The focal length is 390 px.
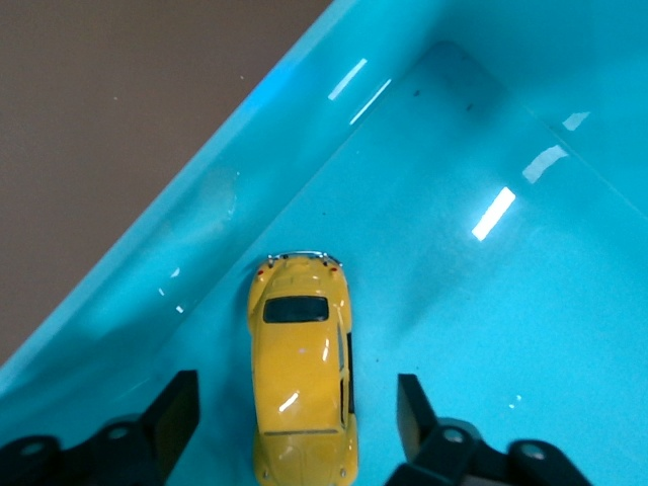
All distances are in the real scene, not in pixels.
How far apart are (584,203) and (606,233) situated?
0.02 meters

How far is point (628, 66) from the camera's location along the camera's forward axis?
14.4 centimetres

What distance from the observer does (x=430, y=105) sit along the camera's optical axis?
0.19 metres

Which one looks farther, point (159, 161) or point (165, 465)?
point (159, 161)

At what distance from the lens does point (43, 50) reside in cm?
19.0

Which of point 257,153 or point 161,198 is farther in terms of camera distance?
point 257,153

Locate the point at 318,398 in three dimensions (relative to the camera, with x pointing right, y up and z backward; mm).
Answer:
(-3, -59, -151)

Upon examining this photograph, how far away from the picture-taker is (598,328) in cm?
19.0

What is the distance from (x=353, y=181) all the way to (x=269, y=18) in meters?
0.09

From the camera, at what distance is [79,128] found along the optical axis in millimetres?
190

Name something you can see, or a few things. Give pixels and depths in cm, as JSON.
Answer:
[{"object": "yellow beetle car", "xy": [302, 344], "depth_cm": 15.2}, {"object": "turquoise bin", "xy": [486, 324], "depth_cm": 19.0}]

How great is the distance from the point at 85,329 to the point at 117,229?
0.11 metres

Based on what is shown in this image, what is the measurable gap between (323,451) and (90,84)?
200 mm

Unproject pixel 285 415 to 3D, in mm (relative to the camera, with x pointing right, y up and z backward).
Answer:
(-16, -66, -151)

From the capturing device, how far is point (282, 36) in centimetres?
18.9

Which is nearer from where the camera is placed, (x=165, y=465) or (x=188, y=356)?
(x=165, y=465)

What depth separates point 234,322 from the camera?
18.9cm

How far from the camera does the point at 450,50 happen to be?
19.1 cm
